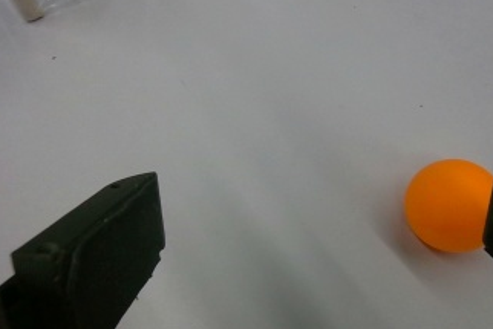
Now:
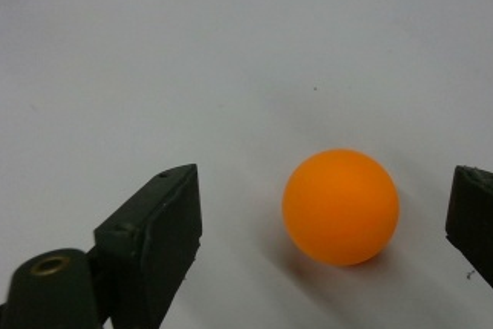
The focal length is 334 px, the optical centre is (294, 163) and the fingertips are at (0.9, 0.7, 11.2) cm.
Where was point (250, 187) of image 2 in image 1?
[365, 179]
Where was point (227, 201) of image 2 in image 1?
[346, 188]
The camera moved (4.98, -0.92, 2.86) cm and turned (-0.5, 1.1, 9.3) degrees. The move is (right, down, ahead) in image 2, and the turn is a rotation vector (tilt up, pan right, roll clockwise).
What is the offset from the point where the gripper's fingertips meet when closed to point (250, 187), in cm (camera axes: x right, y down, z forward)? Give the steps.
Same point in image 1: (365, 179)
Lens distortion: small
Without the rotation = (365, 179) rotated by (0.5, -1.1, -9.3) degrees = (360, 165)
Disparity in x = 360 - 250 = 110 px
Pixels from centre = 360 - 294 = 66 px
Depth = (focal length * move right - pixels from centre * move ahead) / disparity = (334 * 4.98 - 66 * 2.86) / 110 = (1663.32 - 188.76) / 110 = 1474.56 / 110 = 13.4 cm
Right of the camera = (x - centre x) * depth / focal length = (250 - 294) * 13.4 / 334 = -1.8 cm
Down from the camera = (y - centre y) * depth / focal length = (187 - 163) * 13.4 / 334 = 1.0 cm
From the fingertips = (right, down, depth) - fingertips = (-1.8, 1.0, 13.4) - (0.9, 0.7, 11.2) = (-2.7, 0.3, 2.2) cm
Between the fingers? no
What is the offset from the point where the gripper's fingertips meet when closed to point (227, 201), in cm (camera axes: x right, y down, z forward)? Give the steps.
Same point in image 1: (346, 188)
Lens distortion: small
Without the rotation = (346, 188) rotated by (0.5, -1.1, -9.3) degrees = (343, 177)
Disparity in x = 343 - 227 = 116 px
Pixels from centre = 343 - 294 = 49 px
Depth = (focal length * move right - pixels from centre * move ahead) / disparity = (334 * 4.98 - 49 * 2.86) / 116 = (1663.32 - 140.14) / 116 = 1523.18 / 116 = 13.1 cm
Right of the camera = (x - centre x) * depth / focal length = (227 - 294) * 13.1 / 334 = -2.6 cm
Down from the camera = (y - centre y) * depth / focal length = (201 - 163) * 13.1 / 334 = 1.5 cm
From the fingertips = (right, down, depth) - fingertips = (-2.6, 1.5, 13.1) - (0.9, 0.7, 11.2) = (-3.5, 0.8, 1.9) cm
Between the fingers? no
